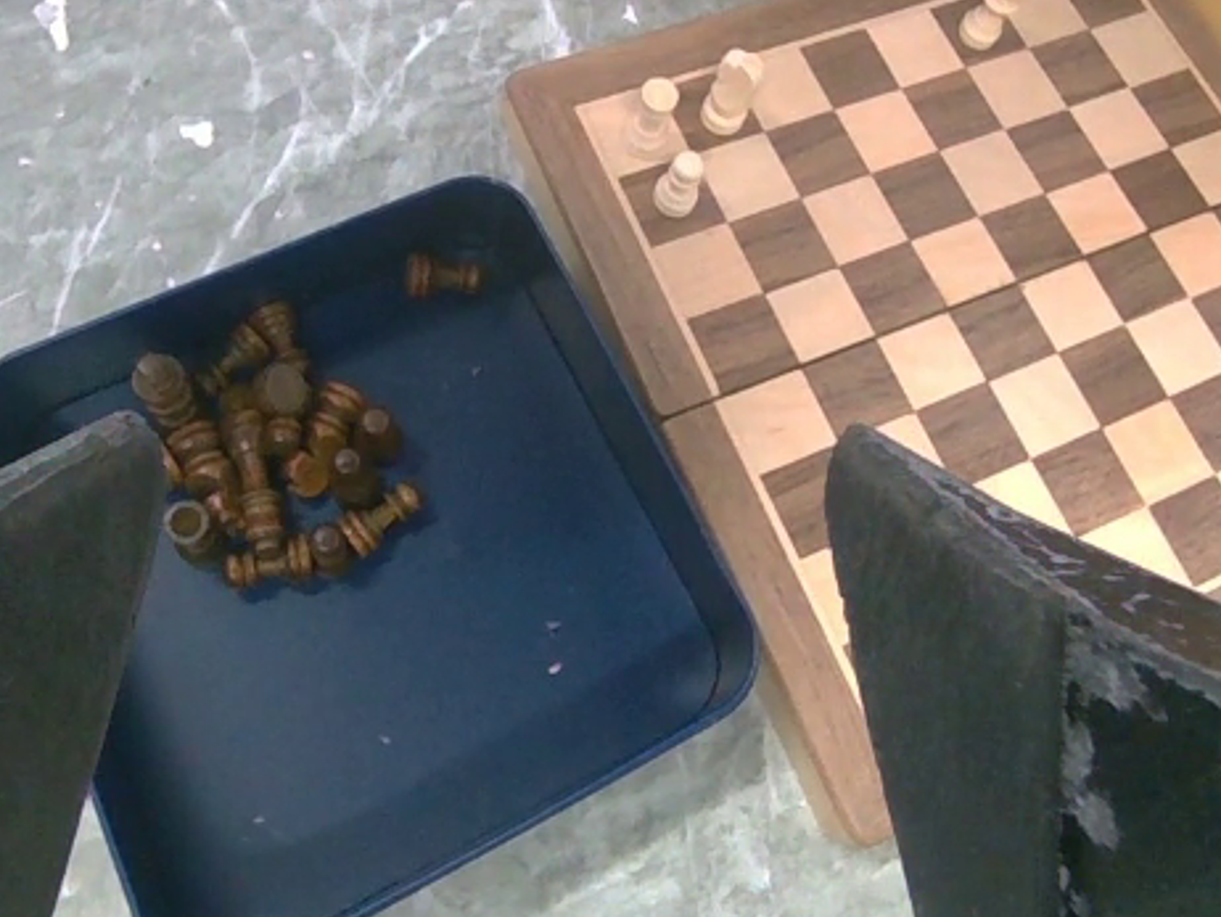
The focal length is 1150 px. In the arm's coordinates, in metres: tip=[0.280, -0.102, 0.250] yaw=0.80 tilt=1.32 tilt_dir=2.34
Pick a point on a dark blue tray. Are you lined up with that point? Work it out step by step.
Dark blue tray: pixel (363, 722)
Going straight down, the gripper lands at: (433, 671)
Gap right in the picture ≈ -0.021 m
Gap up in the picture ≈ -0.017 m
Picture right, in the arm's axes = (cos(yaw), sin(yaw)) = (cos(0.80), sin(0.80)) = (0.697, 0.717)
Picture up, in the arm's axes = (-sin(yaw), cos(yaw)) = (-0.717, 0.697)
Move = gap right · picture right + gap up · picture up = -0.021 · (0.697, 0.717) + (-0.017) · (-0.717, 0.697) = (-0.002, -0.027) m
New position = tip + move = (0.280, -0.102) + (-0.002, -0.027) = (0.278, -0.129) m
Distance to move = √((-0.002)² + (-0.027)²) = 0.027 m
Lined up (within 0.02 m)? 0.027 ≥ 0.02, so no
